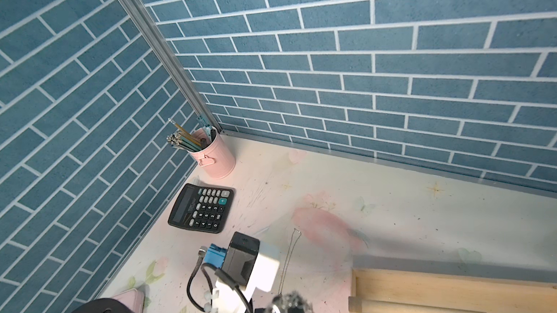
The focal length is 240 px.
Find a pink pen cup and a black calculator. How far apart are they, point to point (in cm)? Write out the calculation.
Pink pen cup: at (215, 159), depth ≈ 66.5 cm
Black calculator: at (201, 207), depth ≈ 64.7 cm
Offset in the image plane ≈ 12.4 cm
Depth offset = 66.5 − 64.7 = 1.8 cm
Distance = √(offset in the image plane² + depth offset²) = √(12.4² + 1.8²) = 12.5 cm
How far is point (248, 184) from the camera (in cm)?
67.8
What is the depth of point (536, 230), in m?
0.428
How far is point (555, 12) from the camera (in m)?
0.290
